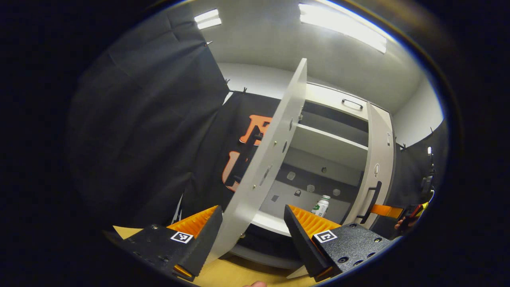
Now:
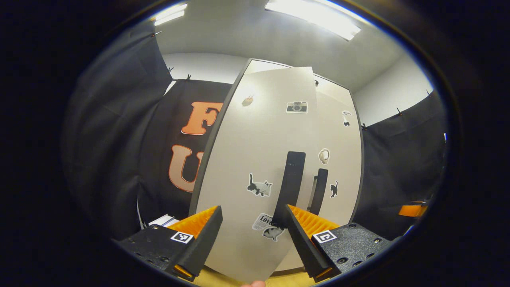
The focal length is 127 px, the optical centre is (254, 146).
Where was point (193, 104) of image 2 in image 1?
[251, 117]
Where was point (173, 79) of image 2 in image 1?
[230, 91]
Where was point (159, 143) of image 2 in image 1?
[217, 148]
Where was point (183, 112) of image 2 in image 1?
[240, 123]
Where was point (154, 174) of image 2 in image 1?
[207, 173]
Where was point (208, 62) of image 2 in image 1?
[260, 75]
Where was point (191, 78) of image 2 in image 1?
[247, 91]
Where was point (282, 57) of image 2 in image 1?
[329, 73]
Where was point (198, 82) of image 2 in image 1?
[253, 96]
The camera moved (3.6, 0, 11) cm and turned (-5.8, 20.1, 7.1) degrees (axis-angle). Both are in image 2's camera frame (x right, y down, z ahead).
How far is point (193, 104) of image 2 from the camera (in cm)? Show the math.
Match in image 1: (251, 117)
Lens distortion: too large to triangulate
Depth by eye: about 83.1 cm
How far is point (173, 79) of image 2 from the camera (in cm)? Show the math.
Match in image 1: (230, 91)
Lens distortion: too large to triangulate
Depth by eye: about 89.1 cm
